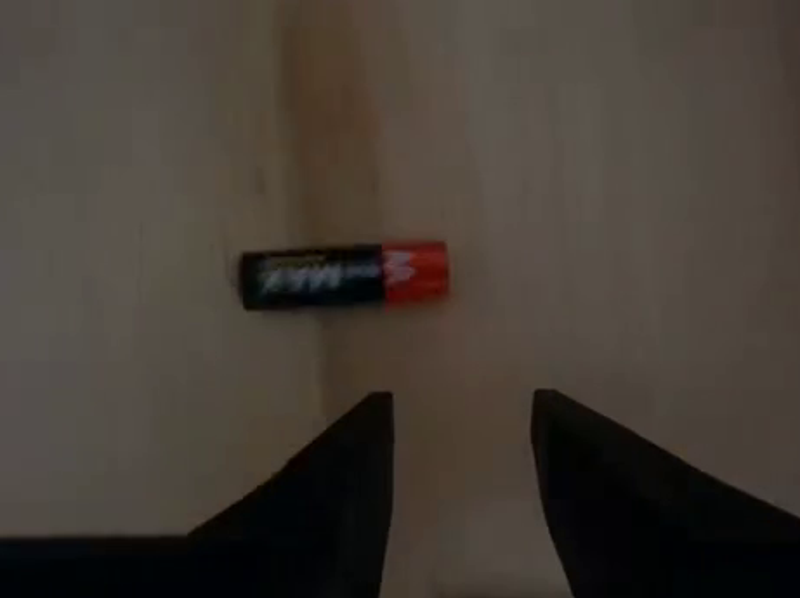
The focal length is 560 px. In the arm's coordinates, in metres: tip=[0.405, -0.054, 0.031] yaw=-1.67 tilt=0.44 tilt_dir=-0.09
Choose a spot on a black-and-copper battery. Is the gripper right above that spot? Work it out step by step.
Black-and-copper battery: at (393, 274)
Going straight down, the gripper lands at: (456, 405)
Gap right in the picture ~ -0.015 m
Gap up in the picture ~ 0.032 m
Picture right, in the arm's axes = (cos(yaw), sin(yaw)) = (cos(-1.67), sin(-1.67)) = (-0.099, -0.995)
Picture up, in the arm's axes = (-sin(yaw), cos(yaw)) = (0.995, -0.099)
Move = gap right * picture right + gap up * picture up = -0.015 * (-0.099, -0.995) + 0.032 * (0.995, -0.099) = (0.033, 0.012) m
Target = tip + move = (0.405, -0.054) + (0.033, 0.012) = (0.438, -0.042) m
Distance to move = sqrt(0.033**2 + 0.012**2) = 0.035 m
Lined up (within 0.02 m)? 0.035 >= 0.02, so no
